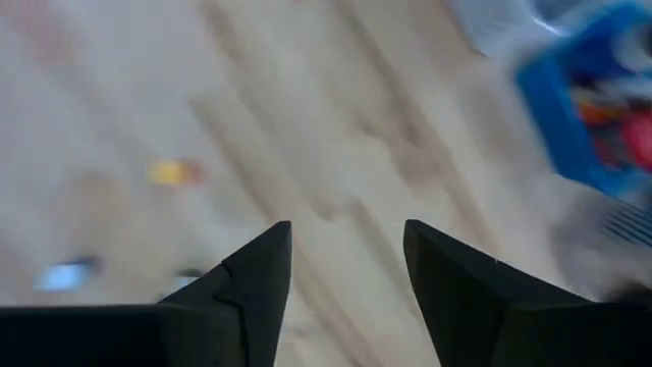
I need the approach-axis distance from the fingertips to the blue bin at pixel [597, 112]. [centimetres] 21.5 cm more.
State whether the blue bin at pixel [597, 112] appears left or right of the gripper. Right, no doubt.
